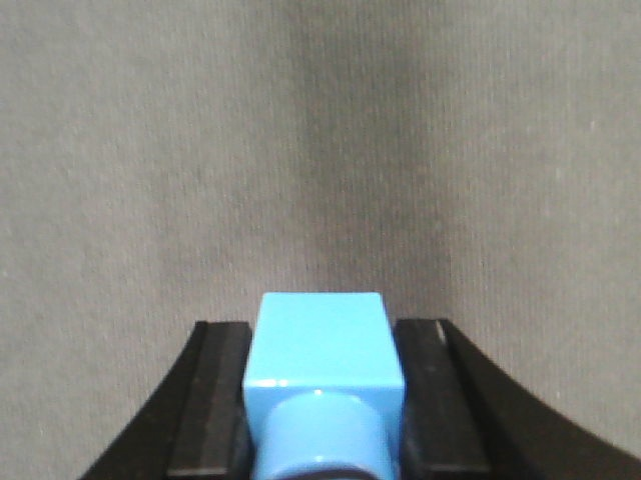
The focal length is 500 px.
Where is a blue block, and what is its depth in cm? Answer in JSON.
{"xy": [324, 385], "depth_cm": 8.3}
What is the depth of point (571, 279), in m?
0.22
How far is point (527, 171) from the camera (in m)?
0.21
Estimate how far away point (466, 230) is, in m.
0.22
